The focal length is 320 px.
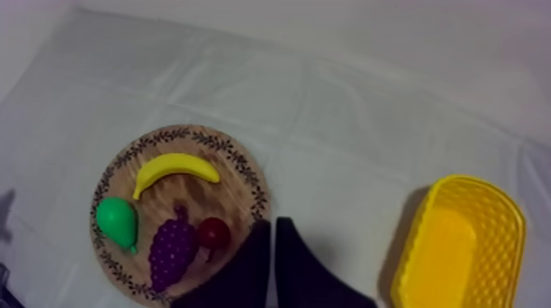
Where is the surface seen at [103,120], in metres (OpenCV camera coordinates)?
(-0.349, -0.067, 0.544)

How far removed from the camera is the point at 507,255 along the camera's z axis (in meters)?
0.374

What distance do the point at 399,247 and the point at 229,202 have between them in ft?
0.876

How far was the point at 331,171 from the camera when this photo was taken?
49.8 cm

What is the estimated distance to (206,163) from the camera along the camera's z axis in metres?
0.470

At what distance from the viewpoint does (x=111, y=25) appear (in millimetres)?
662

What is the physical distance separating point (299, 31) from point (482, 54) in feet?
1.127

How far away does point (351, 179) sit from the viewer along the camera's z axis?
492 mm

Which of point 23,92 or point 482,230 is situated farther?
point 23,92

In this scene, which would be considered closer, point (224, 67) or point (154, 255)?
point (154, 255)

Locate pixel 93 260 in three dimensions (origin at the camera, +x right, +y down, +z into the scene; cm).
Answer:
(-31.1, 17.2, 43.3)

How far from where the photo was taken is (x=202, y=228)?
0.419m

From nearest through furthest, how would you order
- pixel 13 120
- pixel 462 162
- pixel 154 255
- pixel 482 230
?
pixel 154 255 → pixel 482 230 → pixel 462 162 → pixel 13 120

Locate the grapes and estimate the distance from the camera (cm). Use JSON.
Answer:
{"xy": [171, 246], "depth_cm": 40.3}

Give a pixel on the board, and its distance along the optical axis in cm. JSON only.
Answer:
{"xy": [246, 183], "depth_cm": 47.8}

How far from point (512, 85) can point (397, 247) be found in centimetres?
36.5

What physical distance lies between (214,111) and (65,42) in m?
0.512

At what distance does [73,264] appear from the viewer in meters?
0.428

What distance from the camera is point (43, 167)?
0.503 meters

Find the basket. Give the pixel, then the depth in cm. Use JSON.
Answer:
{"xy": [459, 246], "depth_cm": 43.9}
